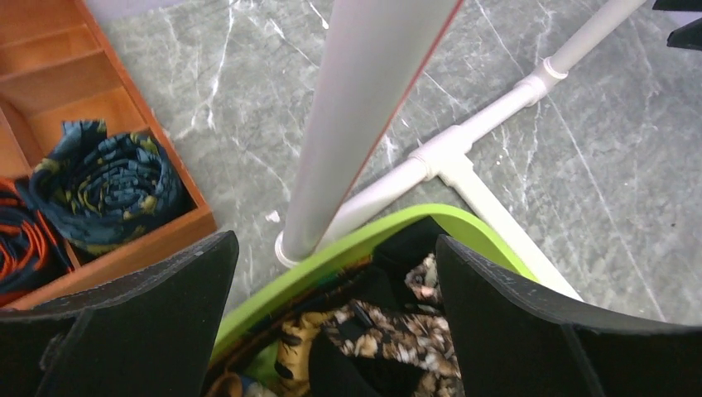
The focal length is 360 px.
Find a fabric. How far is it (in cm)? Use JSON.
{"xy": [106, 192], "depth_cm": 24.8}
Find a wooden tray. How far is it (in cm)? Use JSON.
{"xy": [66, 82], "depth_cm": 29.9}
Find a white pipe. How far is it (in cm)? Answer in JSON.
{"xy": [459, 177], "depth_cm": 35.6}
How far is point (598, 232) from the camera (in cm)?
40.2
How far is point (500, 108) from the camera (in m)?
0.411
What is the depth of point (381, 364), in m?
0.195
